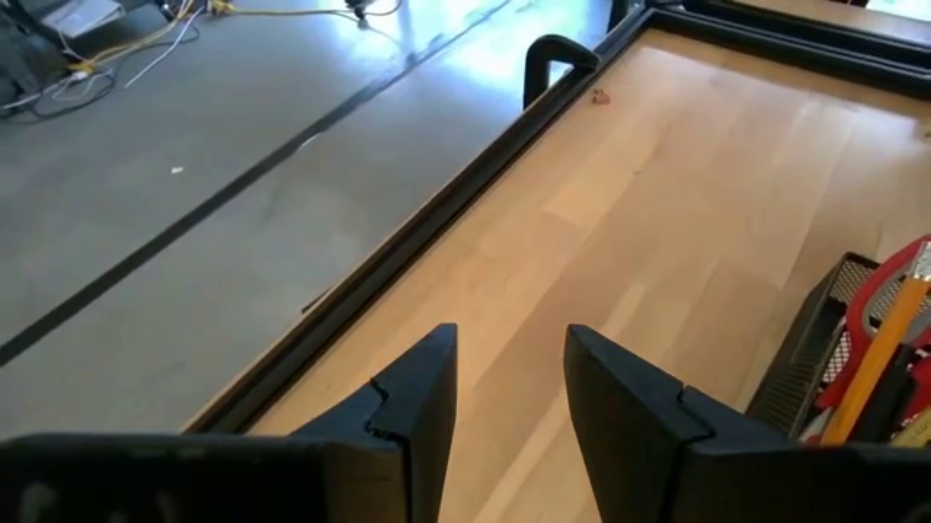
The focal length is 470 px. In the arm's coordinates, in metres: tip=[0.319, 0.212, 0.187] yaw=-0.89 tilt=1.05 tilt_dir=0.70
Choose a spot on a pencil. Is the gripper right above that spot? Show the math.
Pencil: at (873, 365)
Going straight down, the gripper lands: below the picture
Gap right in the picture ≈ 0.149 m
Gap up in the picture ≈ 0.033 m
Picture right, in the arm's axes = (cos(yaw), sin(yaw)) = (cos(-0.89), sin(-0.89)) = (0.629, -0.777)
Picture up, in the arm's axes = (-sin(yaw), cos(yaw)) = (0.777, 0.629)
Move = gap right × picture right + gap up × picture up = 0.149 × (0.629, -0.777) + 0.033 × (0.777, 0.629) = (0.119, -0.095) m
New position = tip + move = (0.319, 0.212) + (0.119, -0.095) = (0.438, 0.117) m
Distance to move = √(0.119² + (-0.095)²) = 0.152 m
Lined up (within 0.02 m)? 0.152 ≥ 0.02, so no
